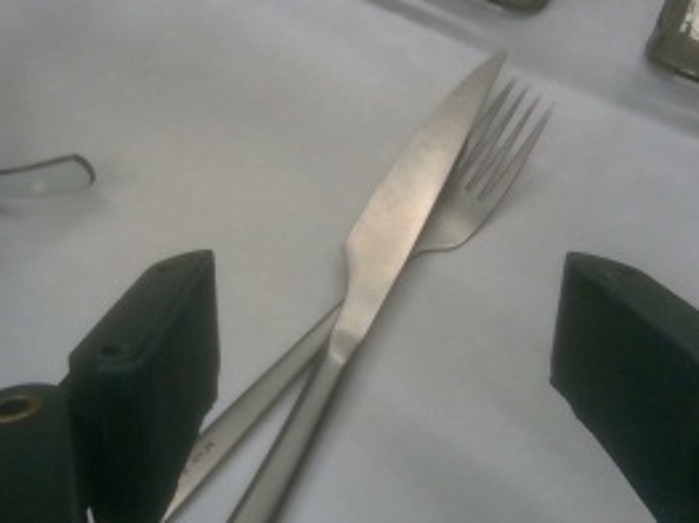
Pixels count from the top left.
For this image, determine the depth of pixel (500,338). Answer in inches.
7.3
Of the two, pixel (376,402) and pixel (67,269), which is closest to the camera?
pixel (376,402)
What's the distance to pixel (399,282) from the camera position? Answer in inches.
7.7
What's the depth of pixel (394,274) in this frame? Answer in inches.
7.5
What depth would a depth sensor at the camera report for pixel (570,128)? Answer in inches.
8.4
